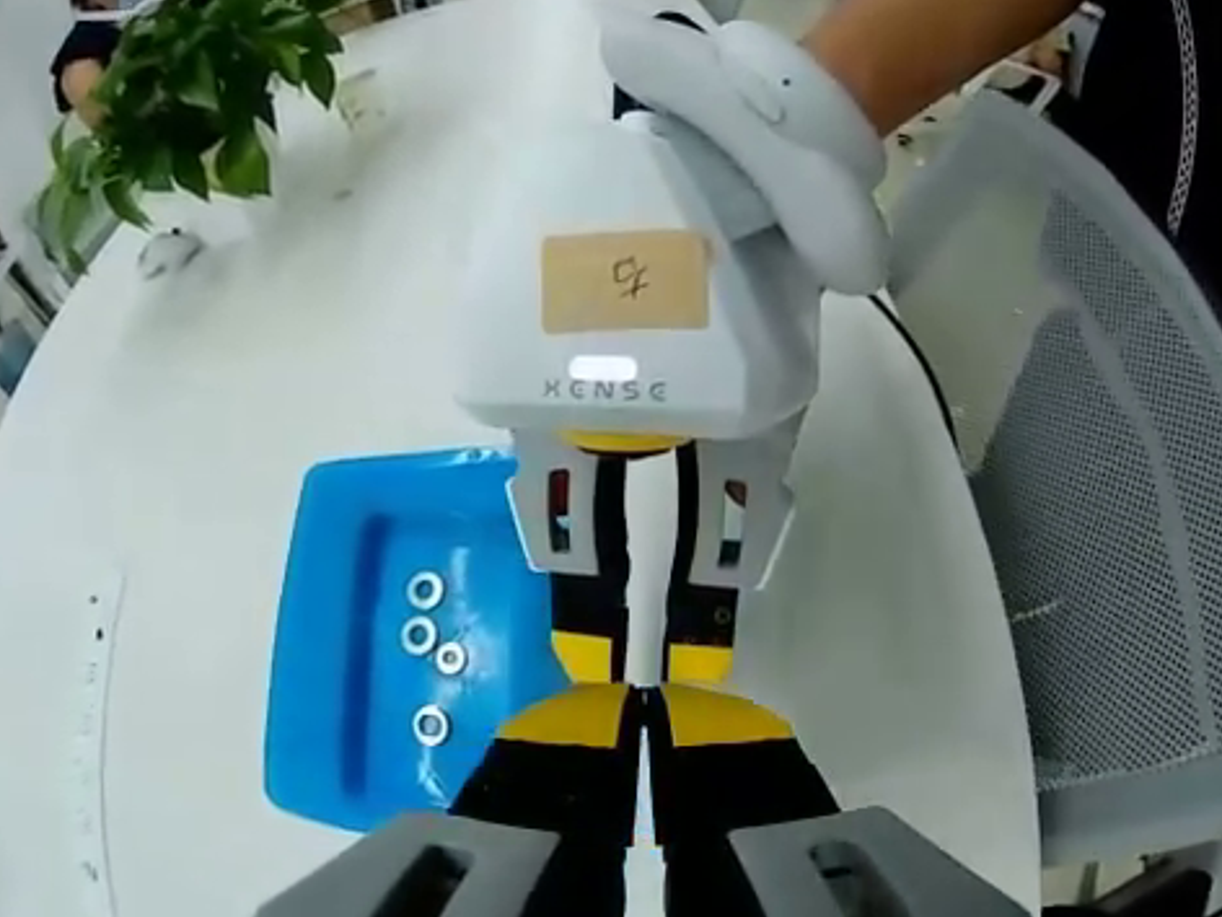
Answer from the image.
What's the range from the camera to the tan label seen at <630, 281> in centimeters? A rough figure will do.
8

